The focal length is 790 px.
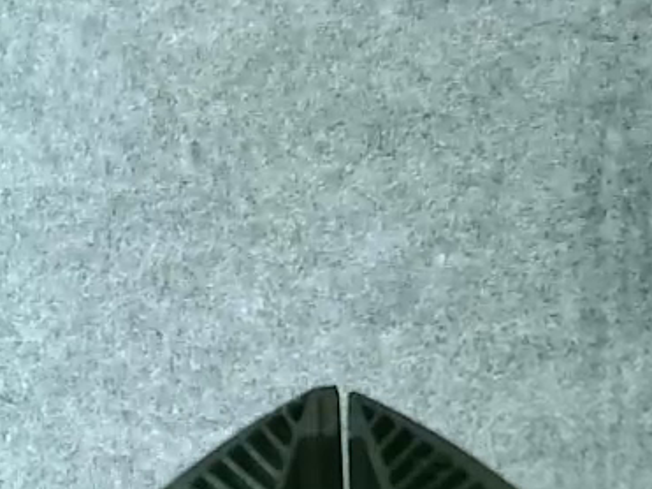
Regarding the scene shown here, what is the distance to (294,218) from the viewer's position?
0.255 meters

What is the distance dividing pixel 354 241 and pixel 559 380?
0.245 feet

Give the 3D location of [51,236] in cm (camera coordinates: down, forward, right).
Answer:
(-0.3, 30.1, -10.0)

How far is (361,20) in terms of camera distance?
0.252 m

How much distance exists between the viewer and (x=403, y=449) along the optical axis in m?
0.118

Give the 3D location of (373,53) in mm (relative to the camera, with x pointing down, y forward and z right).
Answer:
(-59, 248, 15)

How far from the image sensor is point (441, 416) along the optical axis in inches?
8.81

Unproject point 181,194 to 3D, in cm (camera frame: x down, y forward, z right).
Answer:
(-1.7, 27.7, -4.9)

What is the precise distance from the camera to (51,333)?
0.296 m

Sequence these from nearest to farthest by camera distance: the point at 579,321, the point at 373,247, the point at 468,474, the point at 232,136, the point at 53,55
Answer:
the point at 468,474, the point at 579,321, the point at 373,247, the point at 232,136, the point at 53,55

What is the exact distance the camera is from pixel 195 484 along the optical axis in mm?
107

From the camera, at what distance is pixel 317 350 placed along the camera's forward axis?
0.245 metres

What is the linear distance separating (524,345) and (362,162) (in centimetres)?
7.5

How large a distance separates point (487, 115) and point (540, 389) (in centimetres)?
8.0

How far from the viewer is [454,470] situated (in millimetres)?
106

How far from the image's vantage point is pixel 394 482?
10.9 cm

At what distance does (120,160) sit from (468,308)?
140mm

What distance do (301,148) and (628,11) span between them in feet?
0.344

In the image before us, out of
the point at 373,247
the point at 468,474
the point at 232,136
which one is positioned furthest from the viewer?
the point at 232,136

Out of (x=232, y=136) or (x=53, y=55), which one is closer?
(x=232, y=136)

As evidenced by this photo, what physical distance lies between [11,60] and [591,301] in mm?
239

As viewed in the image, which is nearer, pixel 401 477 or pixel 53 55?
pixel 401 477

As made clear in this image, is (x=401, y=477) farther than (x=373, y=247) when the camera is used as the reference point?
No
